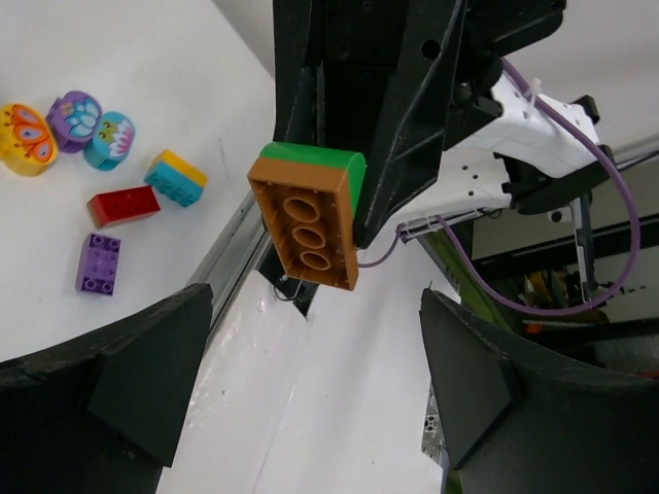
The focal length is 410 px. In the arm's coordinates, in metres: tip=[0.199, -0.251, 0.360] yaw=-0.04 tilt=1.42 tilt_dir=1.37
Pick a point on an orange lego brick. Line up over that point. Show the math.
Orange lego brick: pixel (305, 201)
Going straight down, the gripper lands at: (37, 384)
Gap right in the picture ≈ -0.022 m (measured parallel to the ground, though from here the point appears right of the landing spot)
Gap up in the picture ≈ 0.023 m
Picture right, in the arm's axes = (cos(yaw), sin(yaw)) = (cos(-0.04), sin(-0.04)) = (0.999, -0.040)
Picture up, in the arm's axes = (-sin(yaw), cos(yaw)) = (0.040, 0.999)
Move = gap right × picture right + gap up × picture up = -0.022 × (0.999, -0.040) + 0.023 × (0.040, 0.999) = (-0.021, 0.024) m
Target = tip + move = (0.199, -0.251) + (-0.021, 0.024) = (0.178, -0.227) m
Distance to move = √((-0.021)² + 0.024²) = 0.032 m
Lined up before the move (within 0.02 m)? 0.032 ≥ 0.02, so no
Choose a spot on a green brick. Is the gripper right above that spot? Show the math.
Green brick: pixel (335, 159)
Going straight down, the gripper lands at: (37, 384)
Gap right in the picture ≈ -0.021 m (measured parallel to the ground, though from here the point appears right of the landing spot)
Gap up in the picture ≈ 0.035 m
Picture right, in the arm's axes = (cos(yaw), sin(yaw)) = (cos(-0.04), sin(-0.04)) = (0.999, -0.040)
Picture up, in the arm's axes = (-sin(yaw), cos(yaw)) = (0.040, 0.999)
Move = gap right × picture right + gap up × picture up = -0.021 × (0.999, -0.040) + 0.035 × (0.040, 0.999) = (-0.020, 0.036) m
Target = tip + move = (0.199, -0.251) + (-0.020, 0.036) = (0.179, -0.215) m
Distance to move = √((-0.020)² + 0.036²) = 0.041 m
Lined up (within 0.02 m)? 0.041 ≥ 0.02, so no
